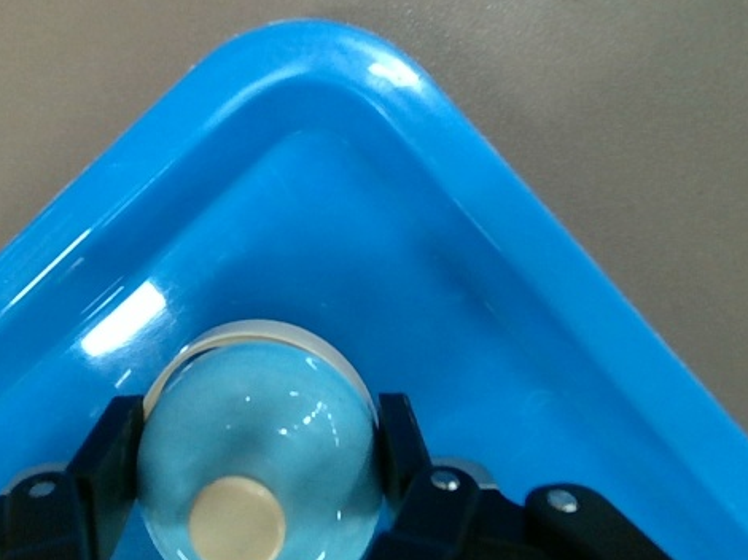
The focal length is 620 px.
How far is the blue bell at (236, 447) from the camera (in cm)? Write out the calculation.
Physical size ≈ 5.4 cm
Edges: (139, 447), (377, 447)
Size in the image = 377 - 139 = 238 px
Distance = focal length · physical size / size in the image = 620 · 5.4 / 238 = 14.1 cm
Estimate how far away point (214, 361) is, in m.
0.142
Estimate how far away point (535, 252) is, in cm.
14.0
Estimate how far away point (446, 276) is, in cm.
17.0
